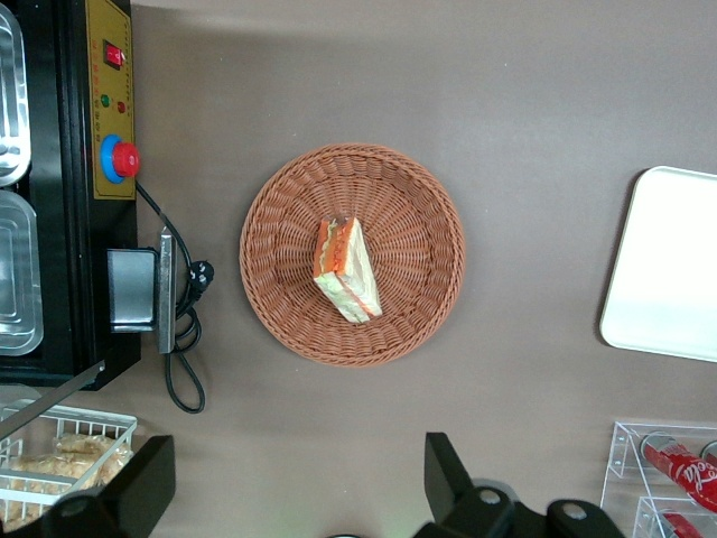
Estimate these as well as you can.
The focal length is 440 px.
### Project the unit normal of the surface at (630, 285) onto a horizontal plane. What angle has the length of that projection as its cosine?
about 89°

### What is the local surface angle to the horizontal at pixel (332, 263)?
about 61°

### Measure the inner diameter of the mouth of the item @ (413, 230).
about 27.8 cm

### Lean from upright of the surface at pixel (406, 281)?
about 86°

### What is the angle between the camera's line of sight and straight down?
about 7°

